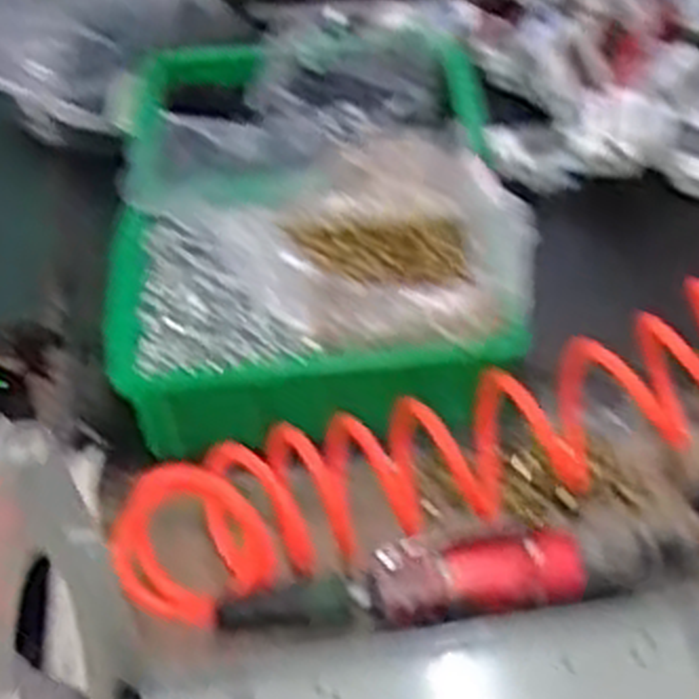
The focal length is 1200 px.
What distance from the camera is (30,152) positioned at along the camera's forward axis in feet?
3.194

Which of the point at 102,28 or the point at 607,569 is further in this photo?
the point at 102,28

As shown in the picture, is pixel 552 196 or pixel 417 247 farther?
pixel 552 196

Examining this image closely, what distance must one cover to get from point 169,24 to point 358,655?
540 mm

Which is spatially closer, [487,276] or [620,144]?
[487,276]

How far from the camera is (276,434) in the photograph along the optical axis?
677mm

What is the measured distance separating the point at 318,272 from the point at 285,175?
9.8cm

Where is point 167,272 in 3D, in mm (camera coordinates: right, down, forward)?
(-115, -49, 771)

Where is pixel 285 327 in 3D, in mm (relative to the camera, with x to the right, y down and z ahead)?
(-38, -13, 726)

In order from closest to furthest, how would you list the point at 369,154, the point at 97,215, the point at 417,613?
the point at 417,613 < the point at 369,154 < the point at 97,215

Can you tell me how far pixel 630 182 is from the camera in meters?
0.852

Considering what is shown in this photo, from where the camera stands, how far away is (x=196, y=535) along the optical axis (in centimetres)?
71.6

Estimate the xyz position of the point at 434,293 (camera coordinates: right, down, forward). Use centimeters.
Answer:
(5.0, -3.3, 69.6)

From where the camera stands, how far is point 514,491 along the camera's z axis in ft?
2.370

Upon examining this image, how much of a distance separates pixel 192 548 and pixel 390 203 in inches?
9.96

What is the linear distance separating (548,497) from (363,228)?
210 millimetres

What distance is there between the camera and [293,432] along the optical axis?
66.7cm

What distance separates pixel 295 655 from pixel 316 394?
0.148 metres

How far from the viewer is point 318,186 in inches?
31.45

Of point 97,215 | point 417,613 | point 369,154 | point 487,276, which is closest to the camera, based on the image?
point 417,613

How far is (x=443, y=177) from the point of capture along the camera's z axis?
30.31 inches

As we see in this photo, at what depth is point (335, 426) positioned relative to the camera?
681mm

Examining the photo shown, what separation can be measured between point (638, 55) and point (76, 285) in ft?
1.528
